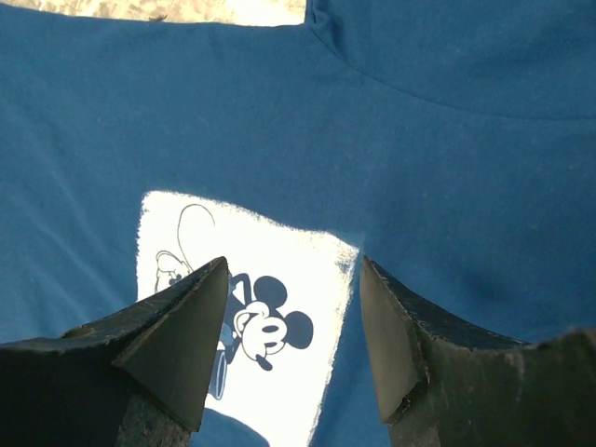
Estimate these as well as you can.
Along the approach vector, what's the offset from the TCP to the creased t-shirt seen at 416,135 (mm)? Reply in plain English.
The fingertips would draw level with the creased t-shirt seen at 416,135 after a forward move of 87 mm.
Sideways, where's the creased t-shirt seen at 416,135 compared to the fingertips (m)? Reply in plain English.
Measured sideways from the fingers, the position of the creased t-shirt seen at 416,135 is 0.067 m right.
